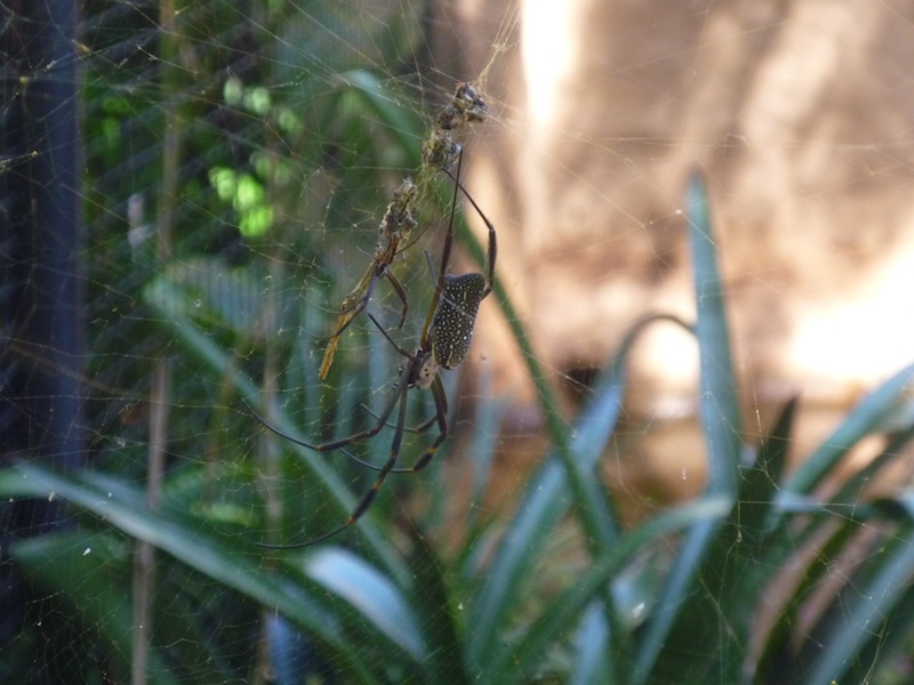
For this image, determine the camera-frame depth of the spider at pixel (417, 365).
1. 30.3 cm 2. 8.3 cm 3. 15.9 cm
1
